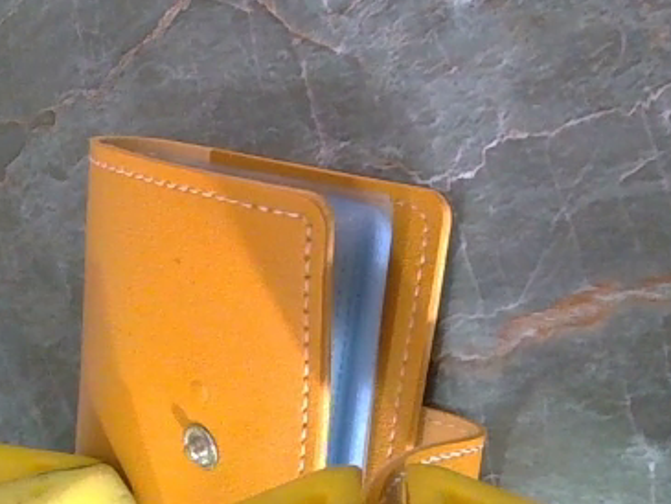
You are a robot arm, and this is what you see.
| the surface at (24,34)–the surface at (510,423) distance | 156 mm |
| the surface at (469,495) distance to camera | 81 mm |
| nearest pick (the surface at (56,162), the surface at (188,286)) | The surface at (188,286) |
